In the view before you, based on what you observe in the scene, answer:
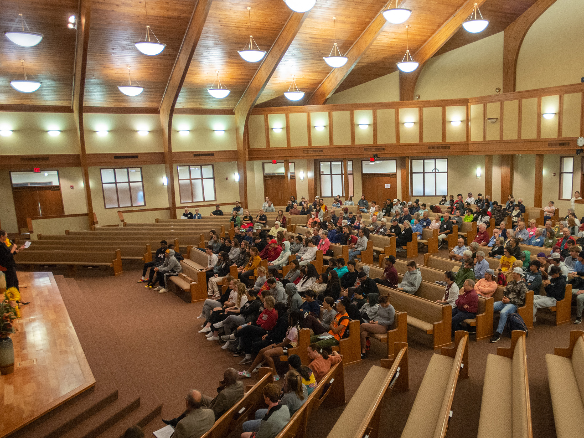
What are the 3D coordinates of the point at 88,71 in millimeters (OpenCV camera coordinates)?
(-5809, -4234, 12648)

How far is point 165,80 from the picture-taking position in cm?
1401

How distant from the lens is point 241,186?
16.6 m

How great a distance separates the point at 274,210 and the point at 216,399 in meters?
13.1

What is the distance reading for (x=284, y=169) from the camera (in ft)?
58.8

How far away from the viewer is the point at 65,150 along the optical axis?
14660mm

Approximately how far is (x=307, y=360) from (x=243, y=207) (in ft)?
37.6

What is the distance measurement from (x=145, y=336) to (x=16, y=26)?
27.2 feet

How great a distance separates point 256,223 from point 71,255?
487cm

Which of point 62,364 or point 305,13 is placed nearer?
point 62,364

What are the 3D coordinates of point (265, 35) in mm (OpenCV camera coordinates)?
(-754, -5192, 12370)

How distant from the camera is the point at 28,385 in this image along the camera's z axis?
4.60 metres

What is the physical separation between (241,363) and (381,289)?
7.76ft

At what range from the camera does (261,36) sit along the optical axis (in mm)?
12427

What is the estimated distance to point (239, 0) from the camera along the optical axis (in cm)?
1068

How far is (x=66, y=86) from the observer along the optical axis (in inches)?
530

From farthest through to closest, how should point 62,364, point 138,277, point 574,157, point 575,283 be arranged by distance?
point 574,157
point 138,277
point 575,283
point 62,364

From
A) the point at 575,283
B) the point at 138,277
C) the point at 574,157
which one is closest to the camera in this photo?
the point at 575,283

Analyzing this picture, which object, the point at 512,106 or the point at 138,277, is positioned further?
the point at 512,106

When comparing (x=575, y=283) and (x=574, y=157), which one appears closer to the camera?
(x=575, y=283)

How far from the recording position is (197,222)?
13.7 meters

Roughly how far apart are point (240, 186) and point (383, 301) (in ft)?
38.4

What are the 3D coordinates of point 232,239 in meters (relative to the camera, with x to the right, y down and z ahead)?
(-1.65, 0.57, 12.16)
